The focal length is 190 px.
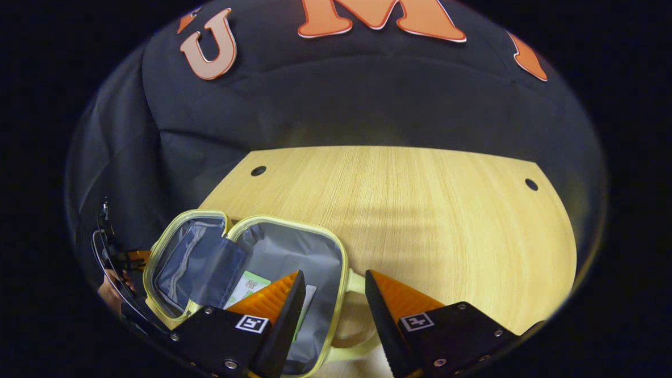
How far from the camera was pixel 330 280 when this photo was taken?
244 mm

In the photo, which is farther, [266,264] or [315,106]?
[315,106]

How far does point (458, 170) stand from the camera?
0.389m

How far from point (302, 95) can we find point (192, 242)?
18.47 inches

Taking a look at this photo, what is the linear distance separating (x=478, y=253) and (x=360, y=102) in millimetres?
439

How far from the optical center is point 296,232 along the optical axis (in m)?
0.274

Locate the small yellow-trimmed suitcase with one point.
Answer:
(283, 253)

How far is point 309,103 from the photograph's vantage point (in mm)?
414

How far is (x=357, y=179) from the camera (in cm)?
42.5

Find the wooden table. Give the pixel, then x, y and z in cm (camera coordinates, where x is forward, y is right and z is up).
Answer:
[449, 225], at (28.8, 21.5, -7.6)

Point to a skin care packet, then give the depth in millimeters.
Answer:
(249,284), 238 millimeters

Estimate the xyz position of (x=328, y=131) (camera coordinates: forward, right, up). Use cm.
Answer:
(48.6, -2.1, 18.1)

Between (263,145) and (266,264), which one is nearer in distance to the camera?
(266,264)

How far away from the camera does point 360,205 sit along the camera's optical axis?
0.364m

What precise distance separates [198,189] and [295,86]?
686mm

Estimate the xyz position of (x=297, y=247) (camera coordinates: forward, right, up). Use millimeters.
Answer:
(288, -64, -112)

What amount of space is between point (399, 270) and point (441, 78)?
437 mm

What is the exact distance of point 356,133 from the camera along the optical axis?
469 mm

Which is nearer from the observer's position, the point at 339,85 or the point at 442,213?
the point at 442,213

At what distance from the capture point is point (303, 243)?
0.281 m
